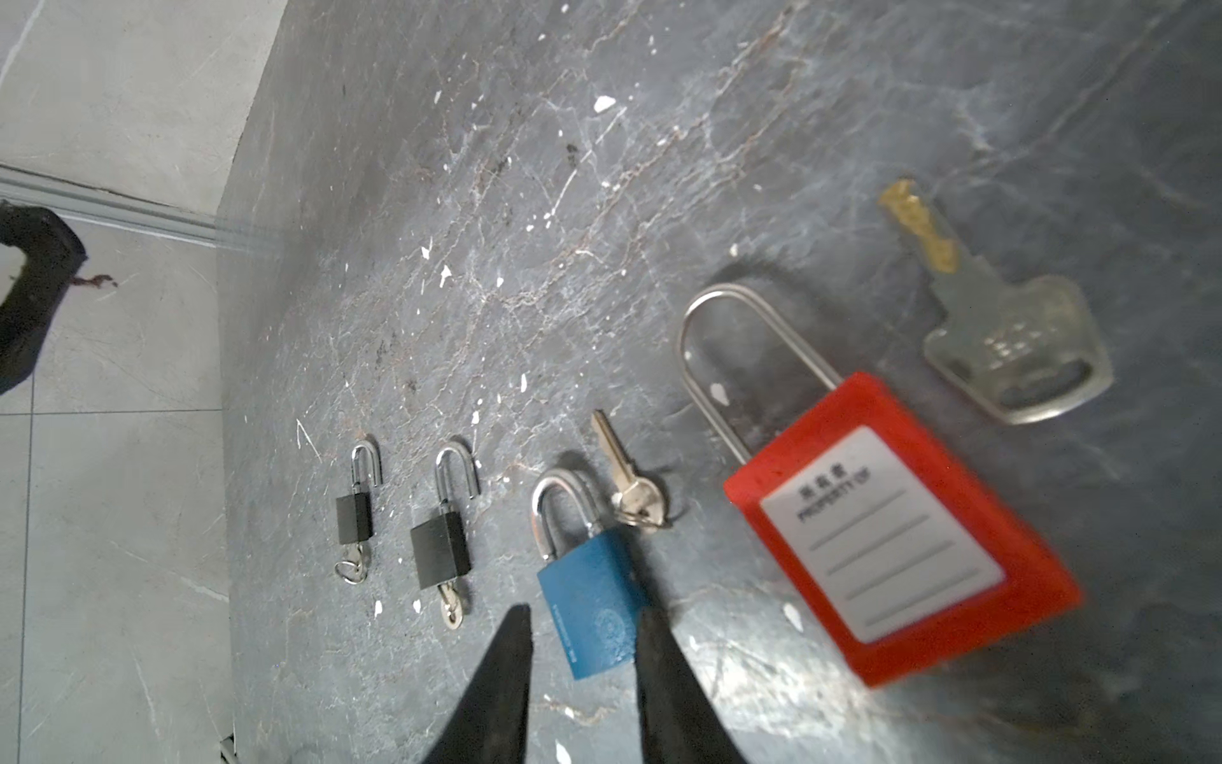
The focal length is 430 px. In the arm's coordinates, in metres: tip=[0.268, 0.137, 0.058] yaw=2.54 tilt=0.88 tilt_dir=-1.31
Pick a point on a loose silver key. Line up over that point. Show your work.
Loose silver key: at (991, 316)
Spot straight below the gripper: (684, 567)
Offset right in the picture: about 0.070 m
Offset up in the picture: about 0.062 m
Picture right, in the arm's axes = (cos(yaw), sin(yaw)) = (cos(2.54), sin(2.54)) = (-0.824, 0.566)
Picture up, in the arm's axes = (-sin(yaw), cos(yaw)) = (-0.566, -0.824)
Move = offset right * picture right + offset up * picture up = 0.070 * (-0.824, 0.566) + 0.062 * (-0.566, -0.824) = (-0.093, -0.011) m
Goal = tip + move = (0.268, 0.137) + (-0.093, -0.011) = (0.175, 0.126) m
Length of the move = sqrt((-0.093)^2 + (-0.011)^2) = 0.094 m
Lined up before the move (within 0.02 m)? 0.094 >= 0.02, so no
